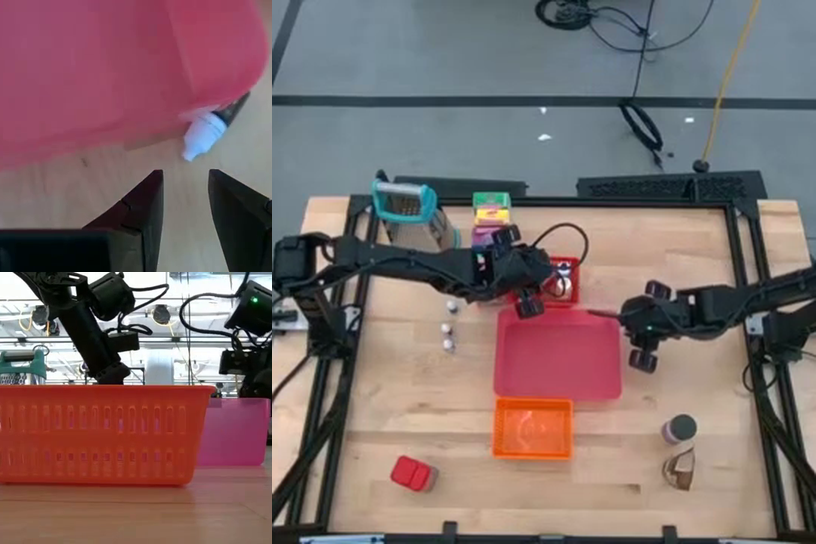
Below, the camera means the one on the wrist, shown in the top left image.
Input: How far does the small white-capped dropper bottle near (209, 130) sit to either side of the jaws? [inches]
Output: right: 0.6 in
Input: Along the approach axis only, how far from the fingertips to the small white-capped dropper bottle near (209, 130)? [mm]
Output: roughly 24 mm
